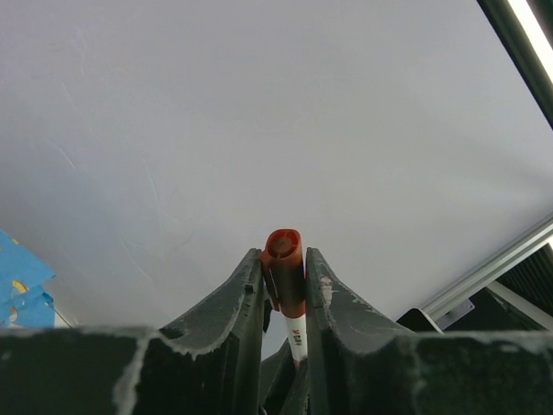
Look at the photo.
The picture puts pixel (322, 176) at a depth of 0.721 meters.
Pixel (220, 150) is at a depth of 0.711 meters.
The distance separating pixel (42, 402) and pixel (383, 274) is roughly 0.773 meters.
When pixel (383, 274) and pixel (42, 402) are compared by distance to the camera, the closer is pixel (42, 402).
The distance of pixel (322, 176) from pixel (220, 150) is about 0.194 meters.
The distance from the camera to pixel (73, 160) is 0.711 meters.
